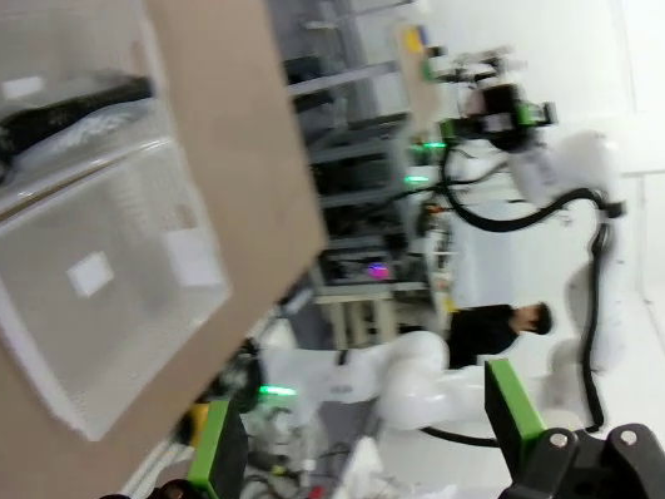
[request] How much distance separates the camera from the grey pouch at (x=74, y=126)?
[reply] 40.2 centimetres
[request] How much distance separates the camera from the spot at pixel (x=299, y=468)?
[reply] 104.6 centimetres
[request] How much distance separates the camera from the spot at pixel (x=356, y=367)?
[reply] 88.0 centimetres
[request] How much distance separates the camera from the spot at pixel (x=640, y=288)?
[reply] 301.7 centimetres
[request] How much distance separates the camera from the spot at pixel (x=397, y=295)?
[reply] 280.7 centimetres
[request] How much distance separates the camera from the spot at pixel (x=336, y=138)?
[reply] 256.2 centimetres
